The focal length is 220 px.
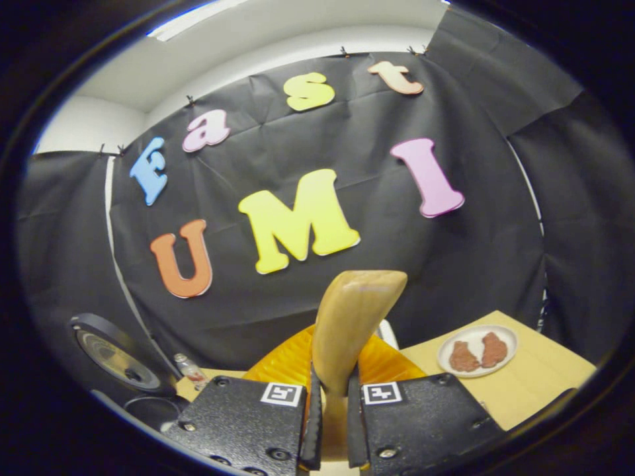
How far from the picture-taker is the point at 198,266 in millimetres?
706

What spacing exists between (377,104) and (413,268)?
71.0 centimetres

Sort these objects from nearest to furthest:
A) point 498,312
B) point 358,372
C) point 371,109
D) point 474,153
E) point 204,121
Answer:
point 358,372
point 498,312
point 474,153
point 371,109
point 204,121

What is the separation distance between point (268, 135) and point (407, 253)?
69.4cm

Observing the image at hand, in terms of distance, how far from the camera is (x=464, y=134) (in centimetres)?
57.8

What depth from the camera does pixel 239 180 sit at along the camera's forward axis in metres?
0.721

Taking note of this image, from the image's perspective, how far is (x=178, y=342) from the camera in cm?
66.8

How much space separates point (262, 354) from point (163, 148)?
1143 mm

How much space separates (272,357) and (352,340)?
1.82 inches

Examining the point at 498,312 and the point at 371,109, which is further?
the point at 371,109

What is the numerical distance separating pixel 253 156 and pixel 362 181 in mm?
418

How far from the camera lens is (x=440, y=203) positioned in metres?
0.592

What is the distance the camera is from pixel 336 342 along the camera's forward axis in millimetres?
77

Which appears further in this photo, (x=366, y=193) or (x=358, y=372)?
(x=366, y=193)

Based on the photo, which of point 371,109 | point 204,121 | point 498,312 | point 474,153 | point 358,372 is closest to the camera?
point 358,372

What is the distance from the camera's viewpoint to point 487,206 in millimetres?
560

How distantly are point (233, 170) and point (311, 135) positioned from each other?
12.80 inches

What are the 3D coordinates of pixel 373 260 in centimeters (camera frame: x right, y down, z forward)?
(17.0, 7.7, 62.7)

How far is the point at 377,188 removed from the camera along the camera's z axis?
0.645m

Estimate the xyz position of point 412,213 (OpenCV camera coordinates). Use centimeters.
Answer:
(29.5, -8.7, 61.2)

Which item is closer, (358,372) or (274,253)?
(358,372)

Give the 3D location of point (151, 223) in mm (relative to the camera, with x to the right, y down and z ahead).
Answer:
(-747, -77, 738)

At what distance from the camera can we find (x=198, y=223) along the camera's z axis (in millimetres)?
720
